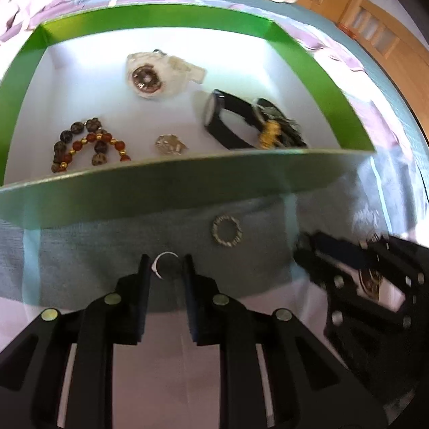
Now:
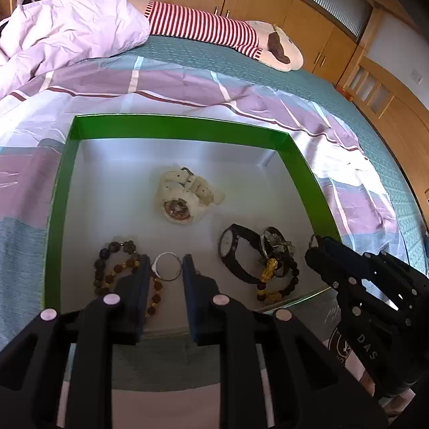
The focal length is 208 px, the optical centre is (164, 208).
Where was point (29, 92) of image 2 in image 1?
[6, 39]
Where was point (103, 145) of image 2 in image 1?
[72, 48]
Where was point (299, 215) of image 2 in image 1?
[299, 96]
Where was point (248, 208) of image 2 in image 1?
[238, 89]
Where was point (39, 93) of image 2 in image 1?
[15, 36]
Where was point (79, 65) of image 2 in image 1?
[56, 8]
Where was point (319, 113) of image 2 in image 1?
[318, 36]
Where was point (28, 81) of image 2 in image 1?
[5, 32]
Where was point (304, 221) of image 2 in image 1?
[307, 101]
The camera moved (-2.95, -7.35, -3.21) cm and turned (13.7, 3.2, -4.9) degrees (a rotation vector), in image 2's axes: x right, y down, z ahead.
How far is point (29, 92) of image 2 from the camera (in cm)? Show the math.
Same point in image 1: (6, 39)
Lens distortion: too large to triangulate
Depth ≈ 30.0 cm
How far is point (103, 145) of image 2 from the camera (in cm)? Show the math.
Same point in image 1: (72, 48)
Lens distortion: too large to triangulate
Depth ≈ 22.9 cm
